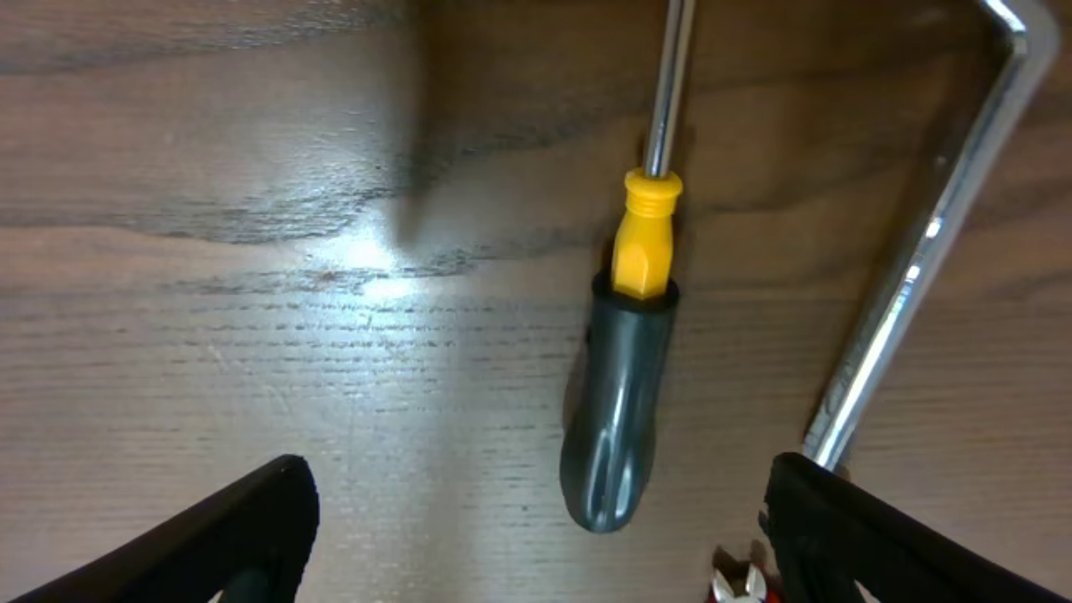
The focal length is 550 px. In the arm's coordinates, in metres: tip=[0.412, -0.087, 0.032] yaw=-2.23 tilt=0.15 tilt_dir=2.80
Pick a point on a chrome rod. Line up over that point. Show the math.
Chrome rod: pixel (974, 158)
Where the gripper would land: (523, 344)
Error right in the picture ~ 0.082 m
Error up in the picture ~ 0.049 m
Picture right, in the arm's axes = (cos(yaw), sin(yaw)) = (cos(-2.23), sin(-2.23)) = (-0.612, -0.790)
Picture up, in the arm's axes = (-sin(yaw), cos(yaw)) = (0.790, -0.612)
Move = error right * picture right + error up * picture up = 0.082 * (-0.612, -0.790) + 0.049 * (0.790, -0.612) = (-0.011, -0.095) m
Target = tip + move = (0.412, -0.087) + (-0.011, -0.095) = (0.401, -0.182) m
Length of the move = sqrt((-0.011)**2 + (-0.095)**2) = 0.096 m
Already lined up (within 0.02 m)? 0.096 >= 0.02, so no
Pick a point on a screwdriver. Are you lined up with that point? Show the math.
Screwdriver: pixel (608, 446)
Where the gripper would land: (523, 344)
Error right in the picture ~ 0.019 m
Error up in the picture ~ -0.016 m
Picture right, in the arm's axes = (cos(yaw), sin(yaw)) = (cos(-2.23), sin(-2.23)) = (-0.612, -0.790)
Picture up, in the arm's axes = (-sin(yaw), cos(yaw)) = (0.790, -0.612)
Move = error right * picture right + error up * picture up = 0.019 * (-0.612, -0.790) + (-0.016) * (0.790, -0.612) = (-0.024, -0.005) m
Target = tip + move = (0.412, -0.087) + (-0.024, -0.005) = (0.388, -0.092) m
Length of the move = sqrt((-0.024)**2 + (-0.005)**2) = 0.025 m
Lined up (within 0.02 m)? 0.025 >= 0.02, so no
